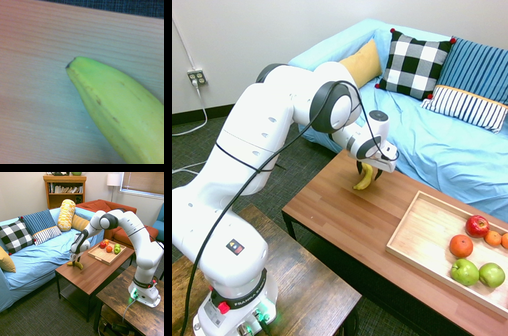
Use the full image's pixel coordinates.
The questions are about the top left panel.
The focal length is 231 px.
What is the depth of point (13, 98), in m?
0.154
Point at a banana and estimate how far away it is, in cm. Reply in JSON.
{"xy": [134, 126], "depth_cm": 11.1}
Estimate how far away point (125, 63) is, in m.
0.149
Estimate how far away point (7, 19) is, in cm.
15.9
